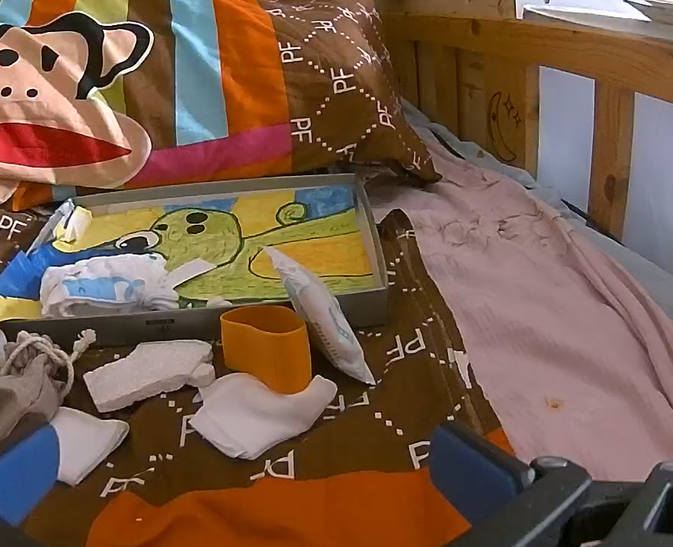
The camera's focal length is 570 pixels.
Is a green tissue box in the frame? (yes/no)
No
How far off is the beige drawstring pouch from whoever took this picture? Answer in a sentence.
The depth is 31.9 cm.
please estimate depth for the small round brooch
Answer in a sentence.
I can't answer that: there isn't a small round brooch in the photo.
